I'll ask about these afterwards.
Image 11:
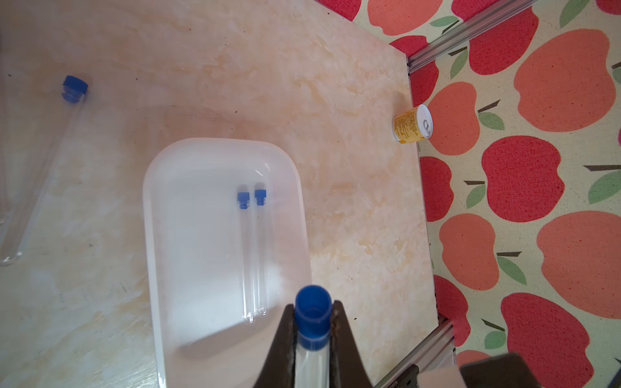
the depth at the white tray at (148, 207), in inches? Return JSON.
{"result_in": 7}
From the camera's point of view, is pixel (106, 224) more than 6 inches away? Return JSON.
{"result": true}
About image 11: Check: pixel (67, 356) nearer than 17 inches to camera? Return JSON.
{"result": true}
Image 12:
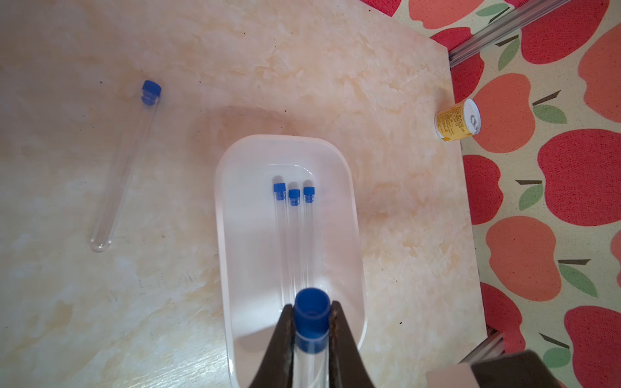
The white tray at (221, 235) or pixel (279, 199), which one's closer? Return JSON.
{"result": "white tray at (221, 235)"}
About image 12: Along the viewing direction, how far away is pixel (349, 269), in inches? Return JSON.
{"result_in": 11}
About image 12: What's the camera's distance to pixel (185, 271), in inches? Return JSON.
{"result_in": 9}
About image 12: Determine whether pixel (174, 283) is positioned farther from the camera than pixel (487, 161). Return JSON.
{"result": false}
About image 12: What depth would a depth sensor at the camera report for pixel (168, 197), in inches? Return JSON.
{"result_in": 9}
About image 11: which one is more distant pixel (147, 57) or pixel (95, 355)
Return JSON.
{"result": "pixel (147, 57)"}
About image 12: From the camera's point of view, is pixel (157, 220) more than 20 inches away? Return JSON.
{"result": false}
